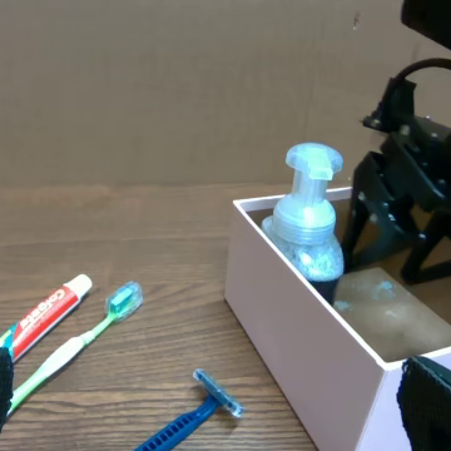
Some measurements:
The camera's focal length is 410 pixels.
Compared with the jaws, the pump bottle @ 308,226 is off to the right.
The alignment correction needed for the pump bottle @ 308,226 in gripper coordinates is 0.07 m to the right and 0.05 m down.
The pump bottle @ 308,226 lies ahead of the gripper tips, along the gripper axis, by 0.18 m.
